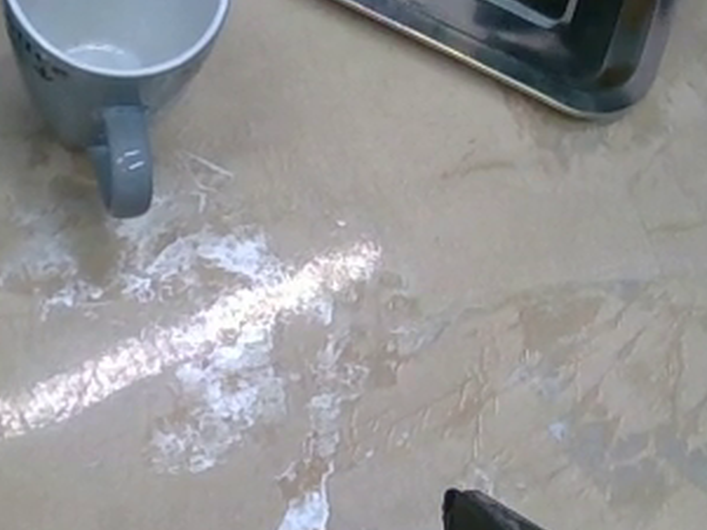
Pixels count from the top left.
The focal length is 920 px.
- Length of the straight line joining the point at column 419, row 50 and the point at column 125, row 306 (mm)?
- distance from the point at column 419, row 50 to the point at column 125, row 306 is roughly 169 mm
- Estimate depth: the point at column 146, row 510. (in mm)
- The point at column 146, row 510 is at a depth of 315 mm.
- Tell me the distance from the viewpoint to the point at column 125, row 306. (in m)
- Relative to the camera, the point at column 125, row 306 sits at a depth of 0.333 m.
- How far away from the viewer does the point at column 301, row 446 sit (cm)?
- The point at column 301, row 446 lies at roughly 34.0 cm from the camera.
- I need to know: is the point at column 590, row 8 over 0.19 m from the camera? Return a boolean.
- True
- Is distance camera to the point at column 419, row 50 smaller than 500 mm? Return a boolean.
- True
